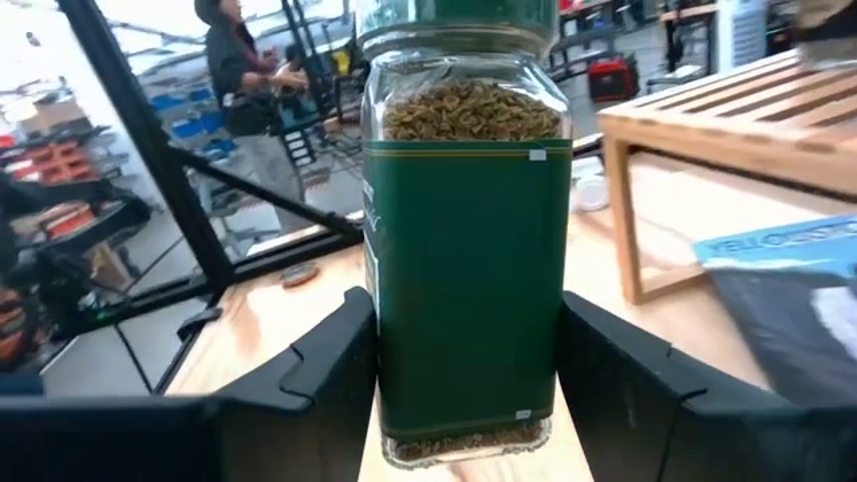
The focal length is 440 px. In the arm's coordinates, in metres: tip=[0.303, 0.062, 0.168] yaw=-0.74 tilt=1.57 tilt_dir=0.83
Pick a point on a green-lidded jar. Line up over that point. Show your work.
Green-lidded jar: at (469, 113)
Spot straight below the gripper: (467, 312)
Gap right in the image ≈ 0.012 m
Gap up in the image ≈ -0.009 m (as if seen from straight overhead; perspective puts the point's pixel above the landing spot)
Image right, in the arm's axes = (cos(yaw), sin(yaw)) = (cos(-0.74), sin(-0.74)) = (0.738, -0.674)
Image up, in the arm's axes = (-sin(yaw), cos(yaw)) = (0.674, 0.738)
Move = gap right × image right + gap up × image up = 0.012 × (0.738, -0.674) + (-0.009) × (0.674, 0.738) = (0.003, -0.015) m
Target = tip + move = (0.303, 0.062) + (0.003, -0.015) = (0.306, 0.047) m
Distance to move = √(0.003² + (-0.015)²) = 0.015 m
Lined up before moving (within 0.02 m)? 0.015 < 0.02, so yes
